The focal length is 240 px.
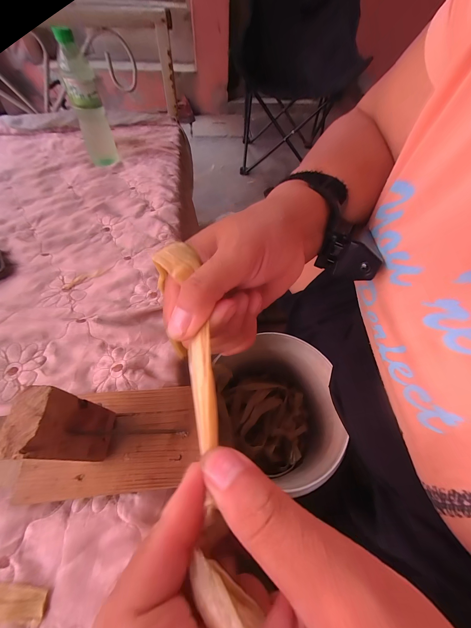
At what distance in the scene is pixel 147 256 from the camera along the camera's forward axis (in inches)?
15.48

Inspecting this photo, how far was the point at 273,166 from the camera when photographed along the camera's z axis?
3.645 feet

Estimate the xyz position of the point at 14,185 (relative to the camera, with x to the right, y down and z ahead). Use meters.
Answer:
(-0.481, -0.280, 0.516)

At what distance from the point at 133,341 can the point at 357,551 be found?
11.58 inches

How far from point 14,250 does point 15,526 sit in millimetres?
391

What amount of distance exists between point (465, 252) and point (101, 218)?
20.27 inches

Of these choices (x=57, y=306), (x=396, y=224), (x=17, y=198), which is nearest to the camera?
(x=396, y=224)

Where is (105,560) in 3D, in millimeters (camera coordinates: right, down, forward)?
(-109, 207, 199)

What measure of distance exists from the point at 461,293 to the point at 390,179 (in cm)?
12.3

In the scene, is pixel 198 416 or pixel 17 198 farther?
pixel 17 198

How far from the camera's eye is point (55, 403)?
0.516 ft

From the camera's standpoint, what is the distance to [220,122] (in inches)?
55.64

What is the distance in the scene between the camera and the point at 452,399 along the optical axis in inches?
5.37

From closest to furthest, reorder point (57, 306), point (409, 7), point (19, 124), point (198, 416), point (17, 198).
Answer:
point (198, 416)
point (57, 306)
point (17, 198)
point (19, 124)
point (409, 7)

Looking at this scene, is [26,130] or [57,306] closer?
[57,306]

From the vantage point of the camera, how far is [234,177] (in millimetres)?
1184

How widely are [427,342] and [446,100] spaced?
0.161 m

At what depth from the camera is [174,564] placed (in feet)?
0.240

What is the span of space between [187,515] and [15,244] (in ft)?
1.677

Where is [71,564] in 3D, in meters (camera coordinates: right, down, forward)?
(-0.137, 0.210, 0.199)

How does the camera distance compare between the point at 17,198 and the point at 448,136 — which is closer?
the point at 448,136

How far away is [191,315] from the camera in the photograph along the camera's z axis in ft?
0.406

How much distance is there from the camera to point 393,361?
178 mm
